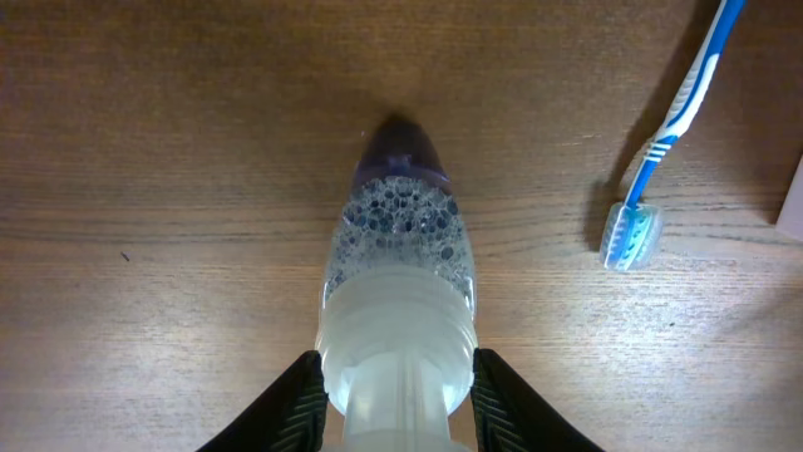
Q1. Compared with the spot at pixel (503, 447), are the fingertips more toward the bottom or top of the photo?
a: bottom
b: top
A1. b

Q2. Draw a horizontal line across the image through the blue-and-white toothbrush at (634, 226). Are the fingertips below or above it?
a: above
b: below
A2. b

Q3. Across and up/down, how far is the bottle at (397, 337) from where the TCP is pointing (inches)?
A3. left: 0.0 inches; up: 0.4 inches

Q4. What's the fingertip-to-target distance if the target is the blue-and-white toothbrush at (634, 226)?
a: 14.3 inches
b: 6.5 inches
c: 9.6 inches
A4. b

